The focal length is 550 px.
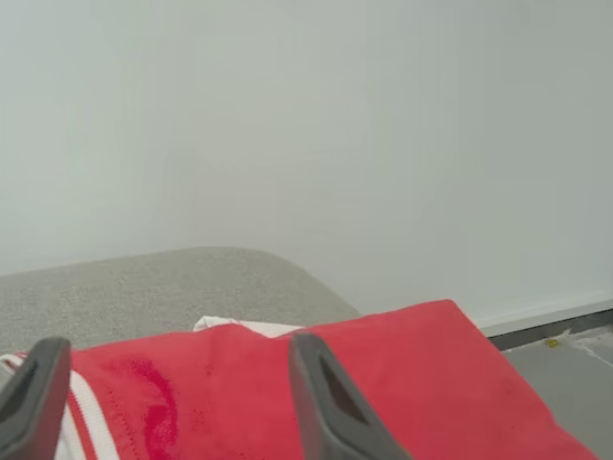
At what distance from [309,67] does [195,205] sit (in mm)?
184

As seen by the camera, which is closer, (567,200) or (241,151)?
(241,151)

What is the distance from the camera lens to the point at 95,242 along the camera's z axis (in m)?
0.57

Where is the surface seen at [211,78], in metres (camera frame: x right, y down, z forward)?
(-0.096, -0.149, 0.576)

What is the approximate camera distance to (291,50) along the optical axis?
1.994ft

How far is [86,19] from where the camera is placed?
0.50m

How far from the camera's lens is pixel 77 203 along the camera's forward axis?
54.6 cm

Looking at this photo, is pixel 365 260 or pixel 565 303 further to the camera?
pixel 565 303

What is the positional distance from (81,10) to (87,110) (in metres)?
0.08

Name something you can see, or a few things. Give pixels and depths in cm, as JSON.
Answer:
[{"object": "floor", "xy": [612, 419], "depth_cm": 86.3}]

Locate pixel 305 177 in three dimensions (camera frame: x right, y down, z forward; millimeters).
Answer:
(-3, -59, 670)

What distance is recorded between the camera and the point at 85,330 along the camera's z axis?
32.6cm

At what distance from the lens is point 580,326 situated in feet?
3.59

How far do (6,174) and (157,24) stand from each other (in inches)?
7.82

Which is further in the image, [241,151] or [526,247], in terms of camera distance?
[526,247]

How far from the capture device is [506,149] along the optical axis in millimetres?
803

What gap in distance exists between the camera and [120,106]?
53.9 cm

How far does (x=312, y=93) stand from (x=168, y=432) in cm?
50.5
